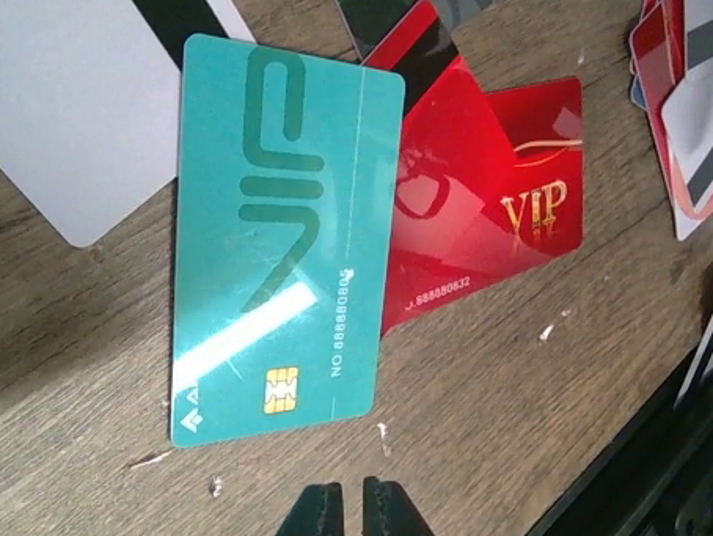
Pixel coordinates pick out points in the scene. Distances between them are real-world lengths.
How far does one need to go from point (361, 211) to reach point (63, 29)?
7.2cm

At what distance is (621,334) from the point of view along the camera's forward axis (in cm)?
23.1

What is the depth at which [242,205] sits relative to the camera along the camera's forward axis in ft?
0.430

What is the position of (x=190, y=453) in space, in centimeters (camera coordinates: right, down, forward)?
(-3.7, 4.1, 13.5)

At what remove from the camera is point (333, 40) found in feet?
0.452

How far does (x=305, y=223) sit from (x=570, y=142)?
0.319 ft

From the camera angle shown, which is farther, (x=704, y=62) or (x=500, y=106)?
(x=704, y=62)

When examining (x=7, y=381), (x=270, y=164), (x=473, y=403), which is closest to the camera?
(x=7, y=381)

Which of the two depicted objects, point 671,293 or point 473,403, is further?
point 671,293

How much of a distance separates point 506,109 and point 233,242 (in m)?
0.088

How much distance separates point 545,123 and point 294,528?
0.480 feet

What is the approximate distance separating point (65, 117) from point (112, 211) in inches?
0.73

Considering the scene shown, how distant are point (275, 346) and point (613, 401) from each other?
0.156 meters

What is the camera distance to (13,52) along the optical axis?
0.337ft

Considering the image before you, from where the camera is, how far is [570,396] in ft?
0.720

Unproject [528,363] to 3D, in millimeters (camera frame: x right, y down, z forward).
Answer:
(56, 31, 201)

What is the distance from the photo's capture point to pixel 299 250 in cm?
14.1

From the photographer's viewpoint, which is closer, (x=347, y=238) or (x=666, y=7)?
(x=347, y=238)

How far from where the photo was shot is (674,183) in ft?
0.750

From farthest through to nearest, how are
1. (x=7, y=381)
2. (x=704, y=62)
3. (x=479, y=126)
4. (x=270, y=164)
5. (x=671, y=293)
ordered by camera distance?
1. (x=671, y=293)
2. (x=704, y=62)
3. (x=479, y=126)
4. (x=270, y=164)
5. (x=7, y=381)

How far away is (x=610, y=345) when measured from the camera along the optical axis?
0.228 m

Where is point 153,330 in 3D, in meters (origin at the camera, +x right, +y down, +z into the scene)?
(-0.042, 0.013, 0.126)

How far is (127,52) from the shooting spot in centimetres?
11.3
